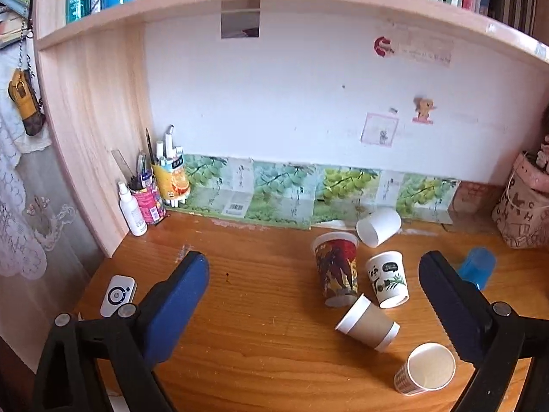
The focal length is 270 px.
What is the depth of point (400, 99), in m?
0.515
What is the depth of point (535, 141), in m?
0.519
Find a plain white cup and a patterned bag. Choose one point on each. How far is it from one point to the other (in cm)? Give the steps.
Plain white cup: pixel (376, 228), depth ≈ 51.7 cm
Patterned bag: pixel (527, 217), depth ≈ 48.7 cm
Difference in the image plane ≈ 40.0 cm
Depth difference = 51.7 - 48.7 = 3.0 cm
Total distance = sqrt(difference in the image plane^2 + depth difference^2) = sqrt(40.0^2 + 3.0^2) = 40.1 cm
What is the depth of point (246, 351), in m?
0.338
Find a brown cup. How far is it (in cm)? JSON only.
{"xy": [335, 248], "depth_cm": 44.1}
